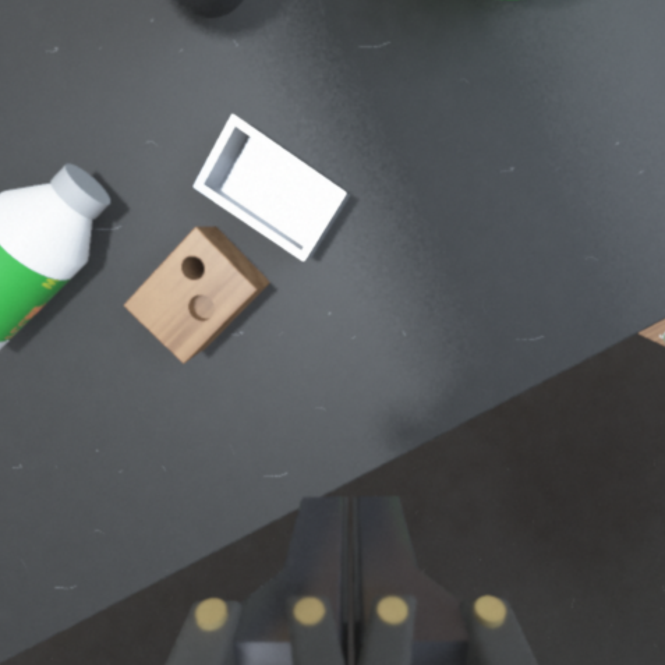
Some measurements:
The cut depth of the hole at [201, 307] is 0.9 centimetres.
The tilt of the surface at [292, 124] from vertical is 90 deg.
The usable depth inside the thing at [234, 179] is 3.0 centimetres.
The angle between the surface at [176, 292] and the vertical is 90 deg.
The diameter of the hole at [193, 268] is 1.4 centimetres.
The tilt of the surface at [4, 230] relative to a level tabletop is 8 deg.
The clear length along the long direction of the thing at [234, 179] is 6.8 centimetres.
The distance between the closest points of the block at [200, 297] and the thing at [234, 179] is 1.8 centimetres.
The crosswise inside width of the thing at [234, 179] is 3.8 centimetres.
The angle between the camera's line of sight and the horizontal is 77 deg.
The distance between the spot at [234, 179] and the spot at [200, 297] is 7.7 centimetres.
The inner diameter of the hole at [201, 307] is 1.6 centimetres.
